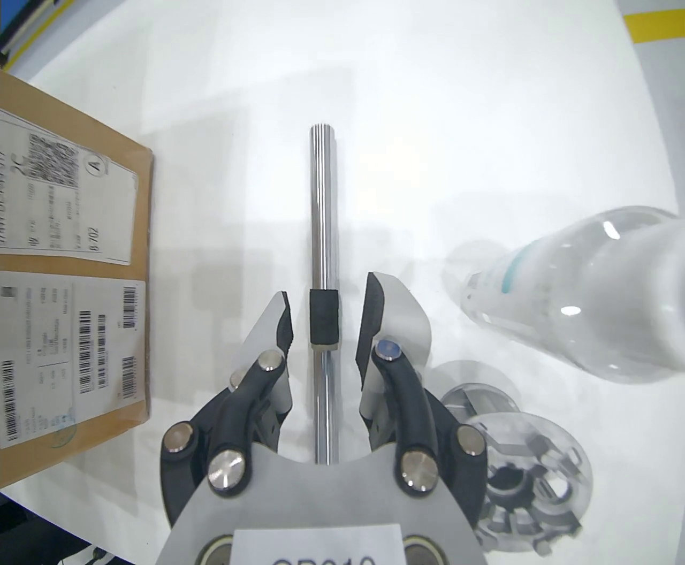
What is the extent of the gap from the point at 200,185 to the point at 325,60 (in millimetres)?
133

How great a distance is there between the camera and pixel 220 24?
0.678 ft

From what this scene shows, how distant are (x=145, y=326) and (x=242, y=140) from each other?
0.572ft

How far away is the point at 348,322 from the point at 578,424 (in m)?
0.139

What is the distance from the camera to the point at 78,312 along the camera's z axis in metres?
0.169

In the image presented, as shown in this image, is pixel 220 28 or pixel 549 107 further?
pixel 220 28

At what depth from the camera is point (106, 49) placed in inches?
9.87

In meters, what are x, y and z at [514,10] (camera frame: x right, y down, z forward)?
(0.111, -0.169, 0.145)

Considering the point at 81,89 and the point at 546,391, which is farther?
the point at 81,89

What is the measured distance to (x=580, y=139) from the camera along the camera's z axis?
0.136m

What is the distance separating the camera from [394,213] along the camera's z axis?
164mm

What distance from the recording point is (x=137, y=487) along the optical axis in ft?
0.721

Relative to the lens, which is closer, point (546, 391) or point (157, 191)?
point (546, 391)

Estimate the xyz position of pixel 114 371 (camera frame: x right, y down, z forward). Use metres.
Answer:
(-0.173, 0.071, 0.195)

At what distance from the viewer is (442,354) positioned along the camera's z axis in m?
0.155

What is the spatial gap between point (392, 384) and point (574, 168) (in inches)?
6.37

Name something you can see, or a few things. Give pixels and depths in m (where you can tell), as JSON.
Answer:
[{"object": "rod", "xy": [324, 213], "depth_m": 0.166}, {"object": "bottle", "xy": [578, 300]}]

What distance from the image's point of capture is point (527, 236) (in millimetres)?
144
